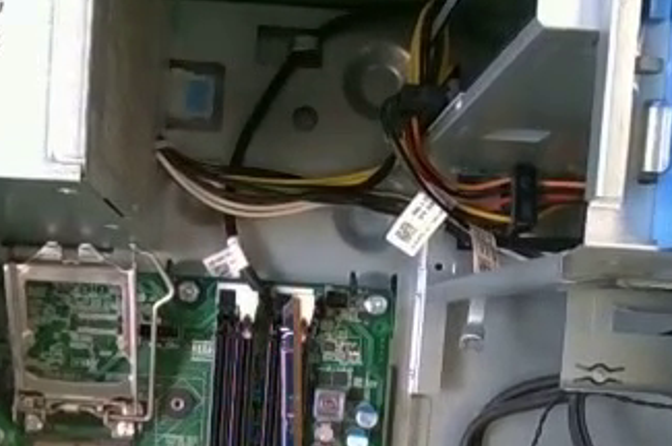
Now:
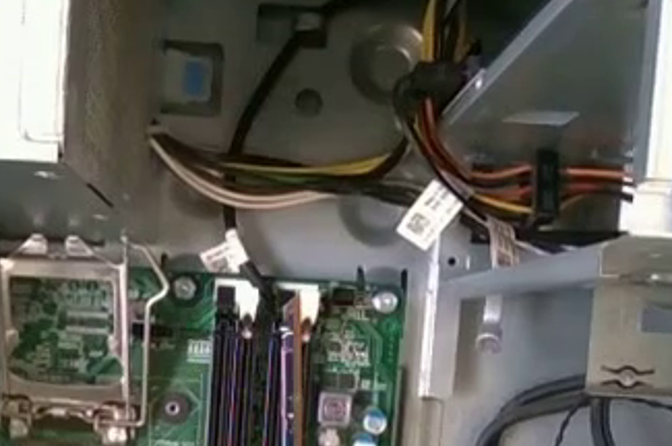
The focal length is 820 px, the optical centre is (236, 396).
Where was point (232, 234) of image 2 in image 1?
[233, 241]
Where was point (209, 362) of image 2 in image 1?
[212, 361]
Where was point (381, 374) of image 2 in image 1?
[372, 372]
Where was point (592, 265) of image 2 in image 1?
[555, 271]
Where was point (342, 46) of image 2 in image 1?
[336, 66]
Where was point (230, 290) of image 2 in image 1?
[231, 293]
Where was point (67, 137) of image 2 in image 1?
[88, 158]
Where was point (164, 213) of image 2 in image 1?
[169, 221]
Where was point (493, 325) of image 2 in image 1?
[476, 326]
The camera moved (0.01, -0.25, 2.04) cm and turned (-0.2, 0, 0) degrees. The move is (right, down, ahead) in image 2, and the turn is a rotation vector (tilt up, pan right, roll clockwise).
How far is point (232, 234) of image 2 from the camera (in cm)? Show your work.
In image 1: (233, 241)
Lens distortion: small
Corrected for the turn = (233, 241) rotated by (0.2, 0, 0) degrees = (233, 238)
Shift in y = 238 - 234 = 4 px, too small to triangulate
Depth ≈ 29.1 cm
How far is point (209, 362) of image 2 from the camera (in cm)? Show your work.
In image 1: (212, 361)
Lens distortion: small
Corrected for the turn = (212, 361) rotated by (0.2, 0, 0) degrees = (212, 358)
Shift in y = 358 - 362 = -4 px, too small to triangulate
Depth ≈ 29.5 cm
